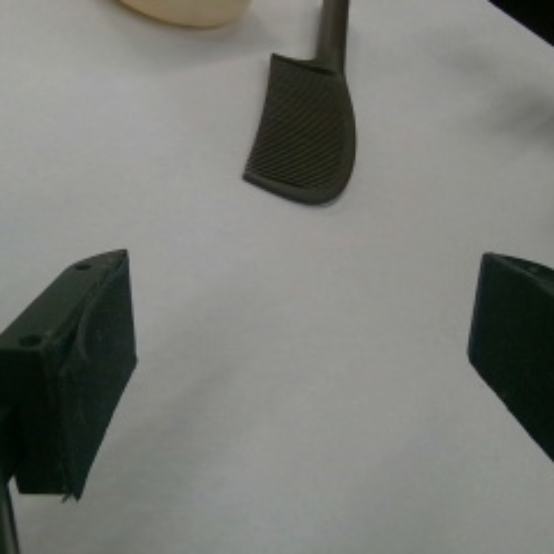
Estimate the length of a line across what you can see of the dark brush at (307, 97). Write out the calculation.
Actual span ≈ 4.9 cm
Edge pixels: (265, 88), (351, 108)
Apparent span = sqrt((351 - 265)^2 + (108 - 88)^2) = 88 px
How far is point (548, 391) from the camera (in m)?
0.084
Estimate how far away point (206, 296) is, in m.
0.182
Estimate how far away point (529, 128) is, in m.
0.369
